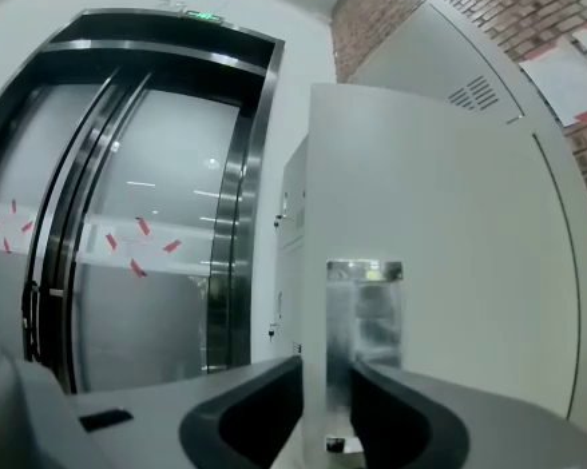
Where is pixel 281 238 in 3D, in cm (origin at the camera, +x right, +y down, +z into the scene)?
(-5.2, 1.7, 87.0)

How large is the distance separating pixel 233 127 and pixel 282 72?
2.052 feet

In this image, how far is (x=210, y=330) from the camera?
89.9cm

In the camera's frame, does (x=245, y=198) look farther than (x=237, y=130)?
No

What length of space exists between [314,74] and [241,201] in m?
1.472

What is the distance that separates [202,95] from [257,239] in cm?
118.6

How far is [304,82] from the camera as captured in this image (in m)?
1.447

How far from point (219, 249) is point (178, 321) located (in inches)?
16.11

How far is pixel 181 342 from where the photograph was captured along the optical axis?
838mm

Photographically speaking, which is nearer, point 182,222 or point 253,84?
point 182,222

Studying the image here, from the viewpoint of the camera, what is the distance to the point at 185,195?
1055 millimetres

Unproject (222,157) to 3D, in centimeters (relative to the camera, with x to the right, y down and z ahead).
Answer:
(-44.0, -47.6, 120.6)

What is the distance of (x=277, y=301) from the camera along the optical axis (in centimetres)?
80.2

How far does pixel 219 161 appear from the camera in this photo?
1192 millimetres

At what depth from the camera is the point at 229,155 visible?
4.009 ft

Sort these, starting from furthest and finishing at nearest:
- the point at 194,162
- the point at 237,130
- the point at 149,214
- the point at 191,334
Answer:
the point at 237,130
the point at 194,162
the point at 149,214
the point at 191,334

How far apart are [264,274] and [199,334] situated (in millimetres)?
447

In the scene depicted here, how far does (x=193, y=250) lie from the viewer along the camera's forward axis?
0.994m

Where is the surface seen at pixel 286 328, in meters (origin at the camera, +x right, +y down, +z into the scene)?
(-0.030, 0.330, 0.671)

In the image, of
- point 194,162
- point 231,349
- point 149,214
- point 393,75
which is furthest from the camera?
point 194,162

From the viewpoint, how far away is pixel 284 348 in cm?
66.9

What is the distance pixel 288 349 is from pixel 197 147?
3.946ft

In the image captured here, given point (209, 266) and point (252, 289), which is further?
point (209, 266)
